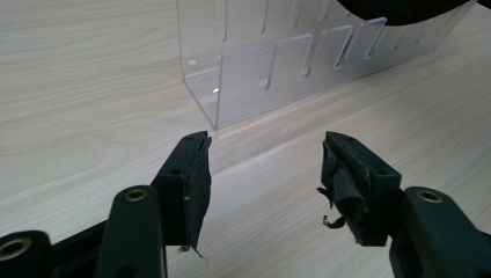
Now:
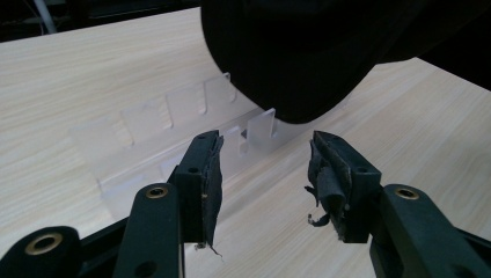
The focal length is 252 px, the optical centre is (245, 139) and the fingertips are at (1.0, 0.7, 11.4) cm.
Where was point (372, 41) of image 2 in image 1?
out of view
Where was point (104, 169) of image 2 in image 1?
[192, 65]
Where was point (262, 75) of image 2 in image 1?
out of view
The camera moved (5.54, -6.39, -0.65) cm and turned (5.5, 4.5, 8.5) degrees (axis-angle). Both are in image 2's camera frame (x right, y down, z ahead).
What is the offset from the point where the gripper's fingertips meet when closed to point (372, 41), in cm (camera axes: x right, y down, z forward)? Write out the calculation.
In image 1: out of view, so can't triangulate
Depth by eye ≈ 14.6 cm
Right of the camera = (x - centre x) · depth / focal length = (372 - 245) · 14.6 / 252 = 7.4 cm
Down from the camera = (y - centre y) · depth / focal length = (41 - 139) · 14.6 / 252 = -5.7 cm
Offset = (right, down, depth) - fingertips = (7.4, -5.7, 14.6) - (1.0, 0.7, 11.4) = (6.4, -6.4, 3.2) cm
Would closing now pinch that exact spot? no
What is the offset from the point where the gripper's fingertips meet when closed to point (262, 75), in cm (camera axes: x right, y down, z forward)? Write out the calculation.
In image 1: out of view, so can't triangulate
Depth by eye ≈ 22.1 cm
Right of the camera = (x - centre x) · depth / focal length = (262 - 245) · 22.1 / 252 = 1.5 cm
Down from the camera = (y - centre y) · depth / focal length = (75 - 139) · 22.1 / 252 = -5.6 cm
Offset = (right, down, depth) - fingertips = (1.5, -5.6, 22.1) - (1.0, 0.7, 11.4) = (0.5, -6.3, 10.7) cm
Would closing now pinch that exact spot? no
